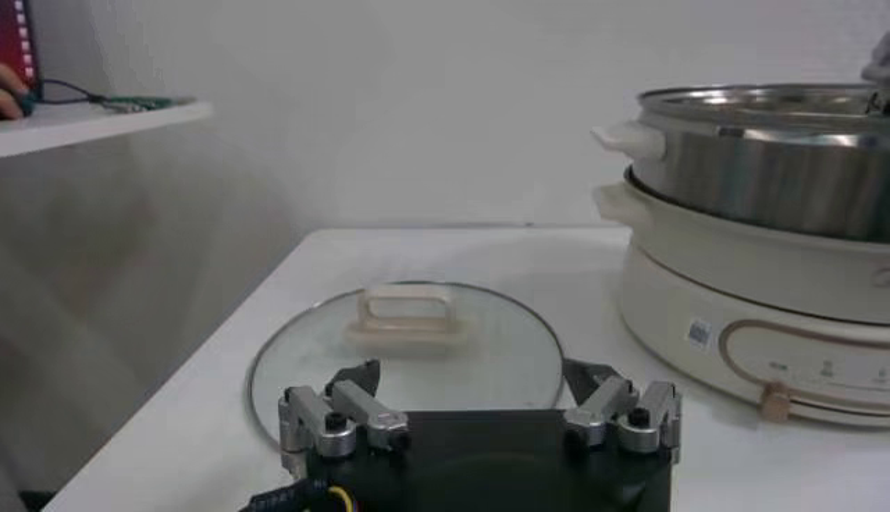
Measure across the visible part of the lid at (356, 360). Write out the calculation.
Actual size ≈ 28.7 cm
Opposite edges: (247, 376), (553, 334)
Size in the image = √((553 - 247)² + (376 - 334)²) = 309 px
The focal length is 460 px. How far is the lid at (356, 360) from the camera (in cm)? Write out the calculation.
Distance from the camera = focal length × actual size / size in the image = 460 × 28.7 / 309 = 42.7 cm
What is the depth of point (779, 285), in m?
0.306
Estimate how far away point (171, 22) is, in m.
0.655
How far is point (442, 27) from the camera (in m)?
0.631
